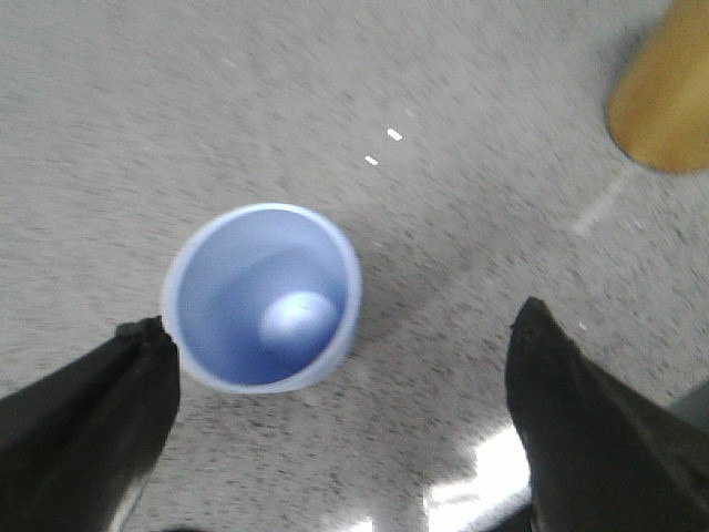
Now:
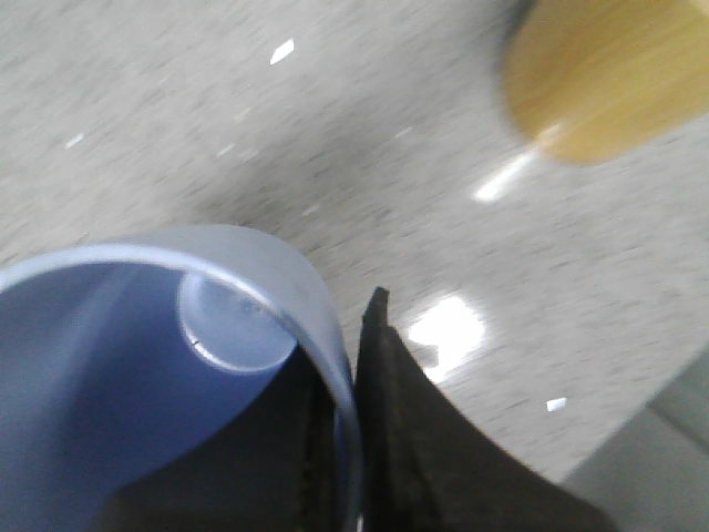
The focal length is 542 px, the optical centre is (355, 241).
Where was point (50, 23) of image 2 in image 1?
[283, 31]
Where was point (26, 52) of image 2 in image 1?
[263, 47]
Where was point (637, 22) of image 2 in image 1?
out of view
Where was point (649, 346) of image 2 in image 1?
out of view
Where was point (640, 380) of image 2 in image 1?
out of view
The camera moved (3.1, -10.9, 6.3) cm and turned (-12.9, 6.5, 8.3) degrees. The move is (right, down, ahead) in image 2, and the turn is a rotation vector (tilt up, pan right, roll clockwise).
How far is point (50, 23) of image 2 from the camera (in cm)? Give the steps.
Match in image 1: (283, 31)
Lens distortion: small
Corrected for the turn = (283, 31) rotated by (12.9, -6.5, -8.3) degrees = (162, -114)
Parallax in y = -114 - 23 = -137 px
Pixels from centre = -114 - 241 = -355 px
Depth = (focal length * move down - pixels from centre * move ahead) / parallax = (542 * (-10.9) - (-355) * 6.3) / (-137) = (-5907.8 - (-2236.5)) / (-137) = -3671.3 / (-137) = 26.8 cm
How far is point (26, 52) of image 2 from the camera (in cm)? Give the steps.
Match in image 1: (263, 47)
Lens distortion: small
Corrected for the turn = (263, 47) rotated by (12.9, -6.5, -8.3) degrees = (142, -91)
Parallax in y = -91 - 52 = -143 px
Pixels from centre = -91 - 241 = -332 px
Depth = (focal length * move down - pixels from centre * move ahead) / parallax = (542 * (-10.9) - (-332) * 6.3) / (-143) = (-5907.8 - (-2091.6)) / (-143) = -3816.2 / (-143) = 26.7 cm
